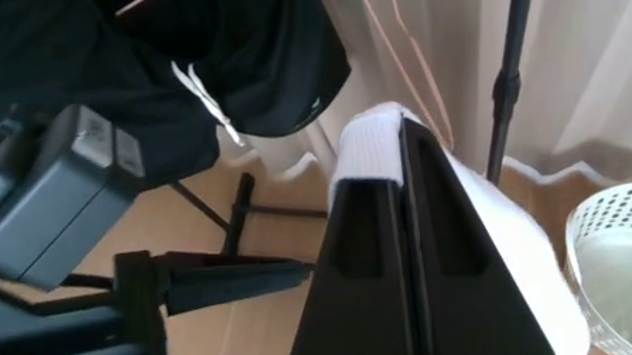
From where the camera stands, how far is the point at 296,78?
786 mm

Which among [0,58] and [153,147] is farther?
[153,147]

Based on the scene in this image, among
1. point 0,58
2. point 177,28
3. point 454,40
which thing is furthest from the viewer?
point 454,40

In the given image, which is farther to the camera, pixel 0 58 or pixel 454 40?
pixel 454 40

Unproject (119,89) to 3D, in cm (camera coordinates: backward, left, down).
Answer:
(-62.1, 25.5, -11.6)

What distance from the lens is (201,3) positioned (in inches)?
25.02

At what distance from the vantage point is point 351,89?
1128mm

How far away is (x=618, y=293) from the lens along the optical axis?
3.717 ft

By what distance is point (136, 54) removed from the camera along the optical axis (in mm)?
603

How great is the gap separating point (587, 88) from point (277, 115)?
2.171ft

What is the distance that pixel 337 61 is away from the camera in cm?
85.4

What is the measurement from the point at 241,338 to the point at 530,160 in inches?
39.44

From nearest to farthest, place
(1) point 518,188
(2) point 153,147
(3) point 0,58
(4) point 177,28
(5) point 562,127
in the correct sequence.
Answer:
(3) point 0,58
(4) point 177,28
(2) point 153,147
(5) point 562,127
(1) point 518,188

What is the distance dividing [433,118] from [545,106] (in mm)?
279

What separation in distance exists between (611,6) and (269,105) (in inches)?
24.13

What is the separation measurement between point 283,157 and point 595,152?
3.005 ft

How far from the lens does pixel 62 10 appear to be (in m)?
0.530

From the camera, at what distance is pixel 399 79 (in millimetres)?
1020

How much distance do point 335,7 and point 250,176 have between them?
87.4cm

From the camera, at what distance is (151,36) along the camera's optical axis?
1.978 ft

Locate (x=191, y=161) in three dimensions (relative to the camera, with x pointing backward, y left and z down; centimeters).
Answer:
(-83.5, 21.6, -2.9)

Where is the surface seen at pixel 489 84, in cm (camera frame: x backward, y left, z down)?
(-98.0, -38.7, -20.7)

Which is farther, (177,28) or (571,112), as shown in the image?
(571,112)
